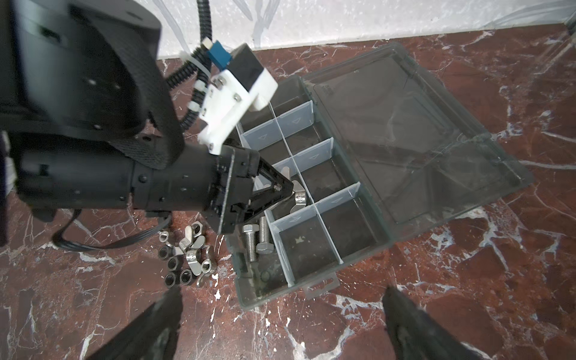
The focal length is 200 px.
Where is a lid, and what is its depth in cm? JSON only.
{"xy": [429, 163], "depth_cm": 30.6}
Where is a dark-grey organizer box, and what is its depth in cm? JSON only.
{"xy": [394, 161], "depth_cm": 31.7}
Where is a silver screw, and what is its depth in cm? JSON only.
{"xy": [250, 241], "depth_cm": 30.0}
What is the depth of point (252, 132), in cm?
32.8
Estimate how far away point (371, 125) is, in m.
0.349
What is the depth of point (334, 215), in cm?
30.4
